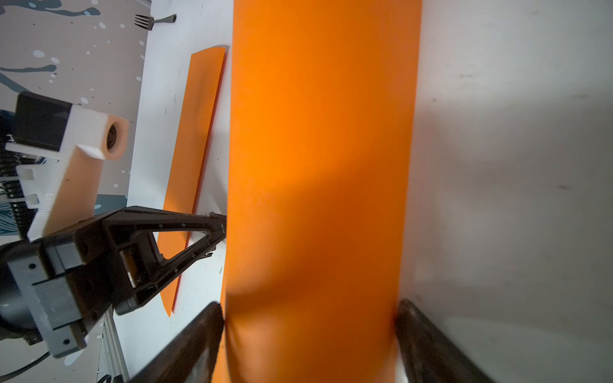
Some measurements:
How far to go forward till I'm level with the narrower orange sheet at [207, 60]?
21.8 cm more.
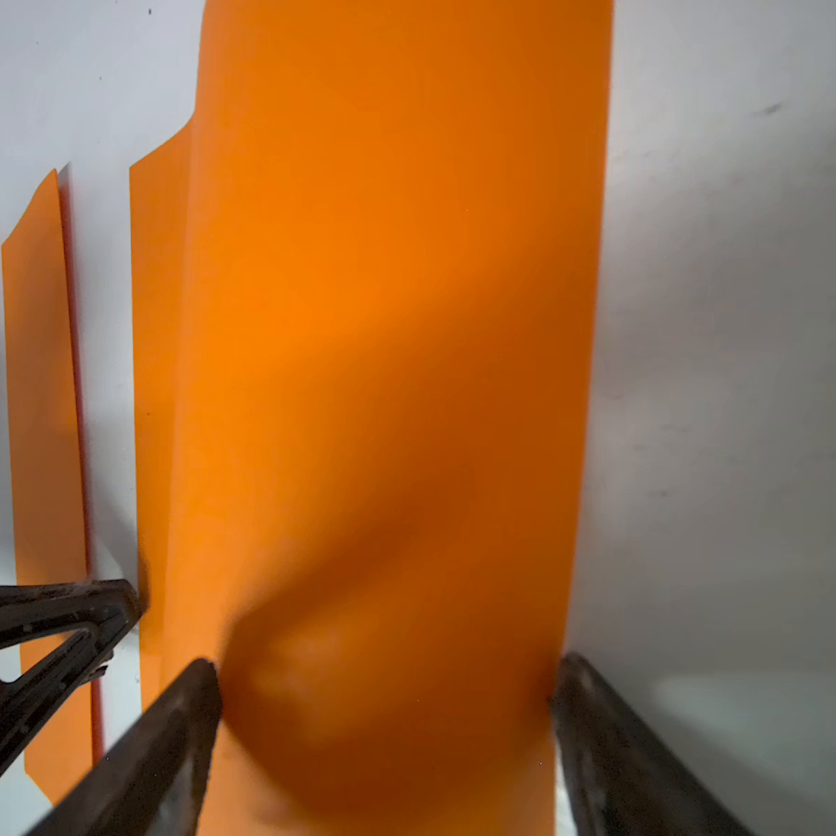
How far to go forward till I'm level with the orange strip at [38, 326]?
18.6 cm more.
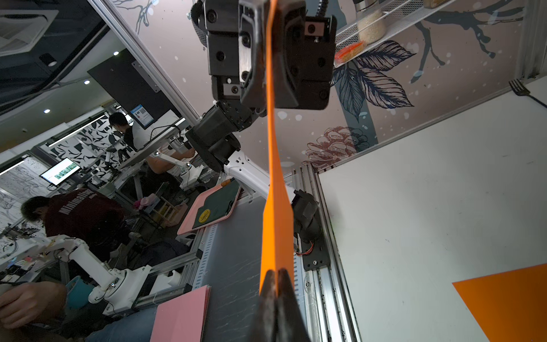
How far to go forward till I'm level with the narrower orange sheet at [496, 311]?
11.9 cm more.
